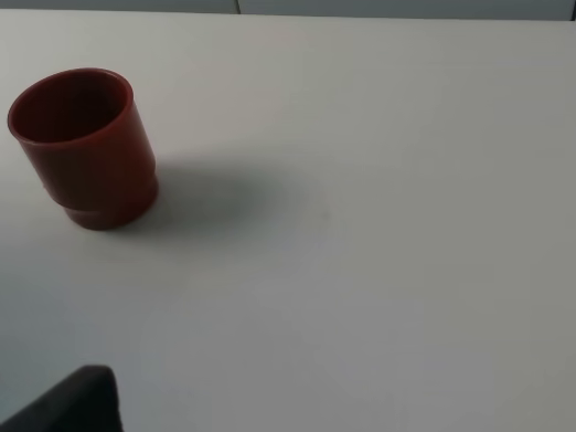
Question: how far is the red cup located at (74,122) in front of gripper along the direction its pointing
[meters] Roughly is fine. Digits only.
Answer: 0.34

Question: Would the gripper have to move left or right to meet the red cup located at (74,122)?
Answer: left

